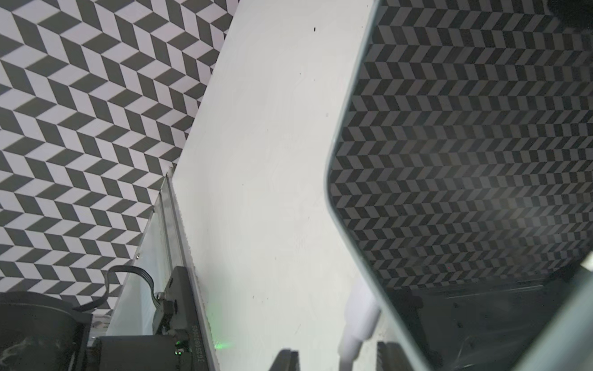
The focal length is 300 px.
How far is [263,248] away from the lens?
206 mm

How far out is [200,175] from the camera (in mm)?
337

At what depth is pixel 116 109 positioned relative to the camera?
0.39m

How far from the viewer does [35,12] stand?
1.034 ft

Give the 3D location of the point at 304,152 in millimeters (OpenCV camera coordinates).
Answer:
(6, -20, 195)

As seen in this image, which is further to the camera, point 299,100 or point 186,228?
point 186,228

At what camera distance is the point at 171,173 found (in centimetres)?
44.1

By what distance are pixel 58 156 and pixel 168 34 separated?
199mm

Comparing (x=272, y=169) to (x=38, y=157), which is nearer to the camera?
(x=272, y=169)

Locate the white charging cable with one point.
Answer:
[350, 351]

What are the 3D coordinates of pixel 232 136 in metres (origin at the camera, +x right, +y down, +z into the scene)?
(-0.062, -0.045, 0.295)

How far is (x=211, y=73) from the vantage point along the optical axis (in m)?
0.41

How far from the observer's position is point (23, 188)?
1.264 ft

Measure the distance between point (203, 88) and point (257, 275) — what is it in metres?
0.30

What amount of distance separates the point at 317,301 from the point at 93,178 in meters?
0.39

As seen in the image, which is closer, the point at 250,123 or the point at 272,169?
the point at 272,169

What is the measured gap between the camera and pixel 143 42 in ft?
1.20

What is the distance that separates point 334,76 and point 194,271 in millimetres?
207
